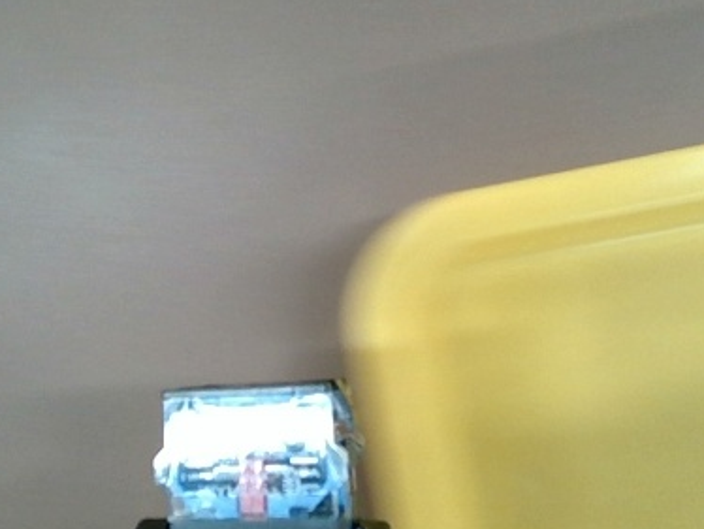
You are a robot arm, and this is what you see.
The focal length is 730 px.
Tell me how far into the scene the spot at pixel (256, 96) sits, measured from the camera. 23.4 centimetres
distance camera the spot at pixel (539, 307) 23.5 centimetres
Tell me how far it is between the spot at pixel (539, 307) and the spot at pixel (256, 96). 11.2 centimetres
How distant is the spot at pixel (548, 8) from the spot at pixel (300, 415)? 16.2 centimetres
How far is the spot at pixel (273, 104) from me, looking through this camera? 23.4 centimetres
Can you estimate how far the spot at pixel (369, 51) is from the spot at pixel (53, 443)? 16.8 centimetres
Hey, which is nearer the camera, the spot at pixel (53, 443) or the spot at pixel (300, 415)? the spot at pixel (300, 415)
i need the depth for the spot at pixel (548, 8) 23.1 centimetres
